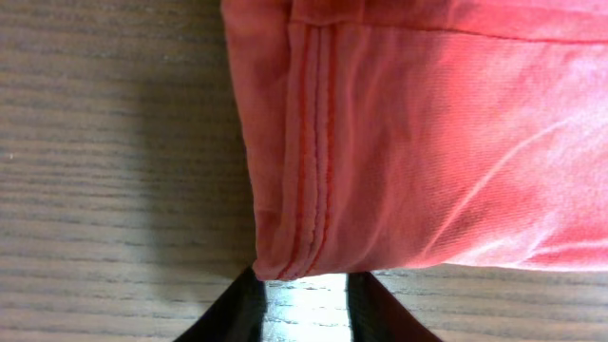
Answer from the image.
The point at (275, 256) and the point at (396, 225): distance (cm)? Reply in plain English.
It comes to 3.3 cm.
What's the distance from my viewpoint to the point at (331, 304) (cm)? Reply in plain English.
Looks like 10.5 cm.
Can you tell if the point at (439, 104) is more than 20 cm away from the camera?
no
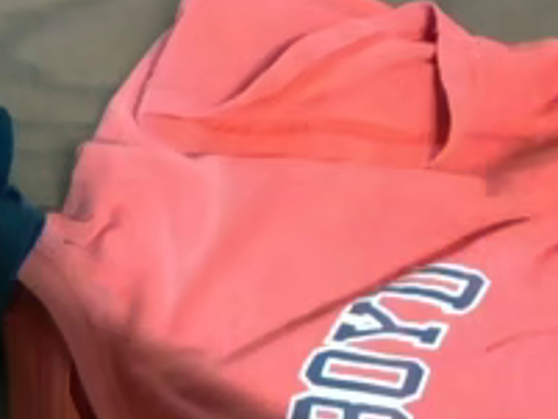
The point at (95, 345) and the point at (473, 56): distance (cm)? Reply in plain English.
It comes to 21.9 cm.
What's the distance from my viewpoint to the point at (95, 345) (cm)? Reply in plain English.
Looks like 30.9 cm.
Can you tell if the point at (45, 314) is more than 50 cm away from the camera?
no
